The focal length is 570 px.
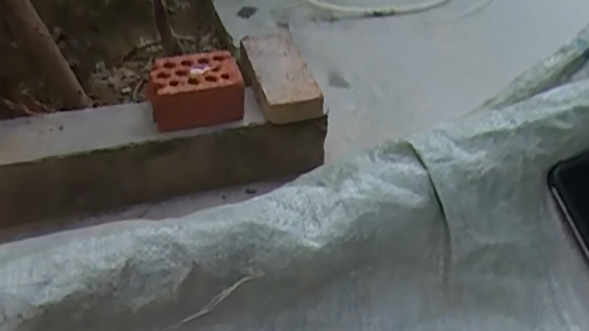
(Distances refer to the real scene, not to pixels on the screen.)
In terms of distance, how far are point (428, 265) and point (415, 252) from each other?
15 mm

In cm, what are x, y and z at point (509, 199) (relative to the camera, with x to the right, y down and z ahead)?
(15.8, 2.5, 42.2)

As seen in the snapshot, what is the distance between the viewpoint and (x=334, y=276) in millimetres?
400

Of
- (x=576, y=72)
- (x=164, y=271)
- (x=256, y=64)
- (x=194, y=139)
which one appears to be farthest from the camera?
(x=256, y=64)

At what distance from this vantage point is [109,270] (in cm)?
34.4

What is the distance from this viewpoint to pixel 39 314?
1.072ft

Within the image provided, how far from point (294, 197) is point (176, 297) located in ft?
0.346

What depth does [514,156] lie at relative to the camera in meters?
0.423

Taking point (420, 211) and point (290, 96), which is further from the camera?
point (290, 96)

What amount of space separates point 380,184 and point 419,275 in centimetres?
7.3

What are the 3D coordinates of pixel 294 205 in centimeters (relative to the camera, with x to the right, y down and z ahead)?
(0.0, 2.8, 40.0)

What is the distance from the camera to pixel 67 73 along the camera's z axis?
0.985 meters

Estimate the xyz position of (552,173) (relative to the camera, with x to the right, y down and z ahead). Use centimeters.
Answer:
(19.4, 0.6, 43.2)

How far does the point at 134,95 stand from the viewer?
103.3 centimetres

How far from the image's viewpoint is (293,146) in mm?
1089

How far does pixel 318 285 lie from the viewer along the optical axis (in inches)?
15.70

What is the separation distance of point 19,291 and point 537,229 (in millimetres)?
358

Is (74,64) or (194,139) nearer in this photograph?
(194,139)

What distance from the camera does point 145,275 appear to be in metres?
0.355

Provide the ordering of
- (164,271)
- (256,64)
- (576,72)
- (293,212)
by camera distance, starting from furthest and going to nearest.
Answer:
(256,64)
(576,72)
(293,212)
(164,271)

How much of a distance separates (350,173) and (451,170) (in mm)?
72

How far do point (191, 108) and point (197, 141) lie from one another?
57mm

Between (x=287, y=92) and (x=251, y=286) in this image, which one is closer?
(x=251, y=286)
